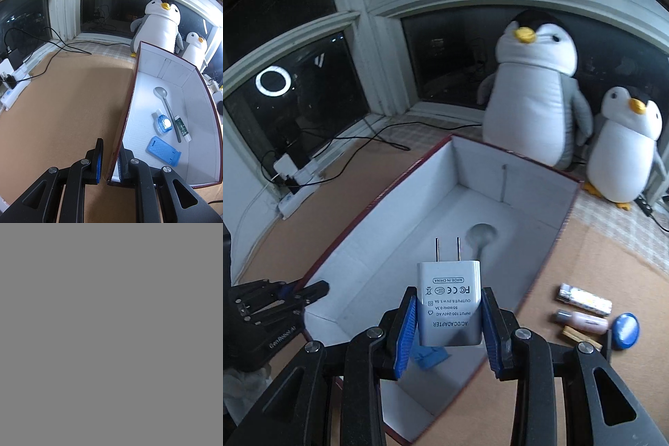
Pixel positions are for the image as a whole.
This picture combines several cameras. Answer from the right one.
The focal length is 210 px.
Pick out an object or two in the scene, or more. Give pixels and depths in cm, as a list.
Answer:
- open white box (393, 247): 29.2 cm

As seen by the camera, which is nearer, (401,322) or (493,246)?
(401,322)

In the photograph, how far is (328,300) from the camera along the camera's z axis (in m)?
0.219

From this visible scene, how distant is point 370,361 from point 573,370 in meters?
0.075

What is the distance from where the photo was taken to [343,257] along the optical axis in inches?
8.63

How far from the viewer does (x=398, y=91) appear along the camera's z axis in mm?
520

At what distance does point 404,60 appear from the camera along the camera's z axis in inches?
17.79

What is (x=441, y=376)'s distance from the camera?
0.193 meters

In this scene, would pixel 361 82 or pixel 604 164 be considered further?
pixel 361 82

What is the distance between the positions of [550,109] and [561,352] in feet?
1.038

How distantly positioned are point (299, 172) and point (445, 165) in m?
0.349

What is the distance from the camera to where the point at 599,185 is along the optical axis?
0.956 feet

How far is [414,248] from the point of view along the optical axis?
297mm

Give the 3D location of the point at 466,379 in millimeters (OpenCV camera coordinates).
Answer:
(23, 173, 187)

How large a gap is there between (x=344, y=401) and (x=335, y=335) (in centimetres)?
21.7

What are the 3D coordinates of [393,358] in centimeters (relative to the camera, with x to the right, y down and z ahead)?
(-1.9, 4.8, 6.3)

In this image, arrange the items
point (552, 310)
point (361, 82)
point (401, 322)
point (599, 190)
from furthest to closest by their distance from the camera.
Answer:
point (361, 82), point (599, 190), point (552, 310), point (401, 322)

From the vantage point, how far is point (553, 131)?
0.920 ft
